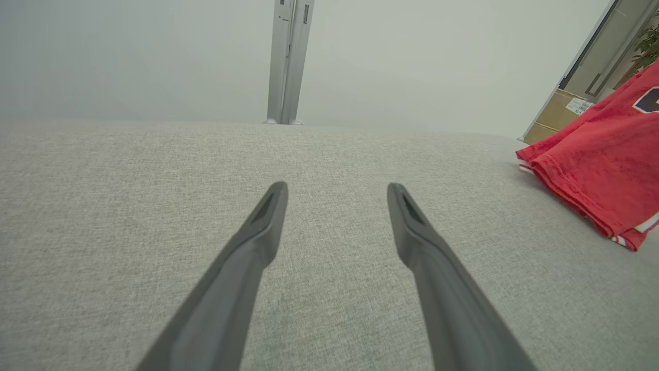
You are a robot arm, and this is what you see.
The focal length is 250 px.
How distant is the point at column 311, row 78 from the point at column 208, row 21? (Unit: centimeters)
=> ~24.0 centimeters
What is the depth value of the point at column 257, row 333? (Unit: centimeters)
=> ~12.7 centimeters
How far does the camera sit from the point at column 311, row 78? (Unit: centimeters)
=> ~60.6 centimeters
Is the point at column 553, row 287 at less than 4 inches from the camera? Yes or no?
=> no
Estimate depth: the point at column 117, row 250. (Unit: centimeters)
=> ~14.4 centimeters
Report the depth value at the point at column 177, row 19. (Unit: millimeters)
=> ~456 millimeters
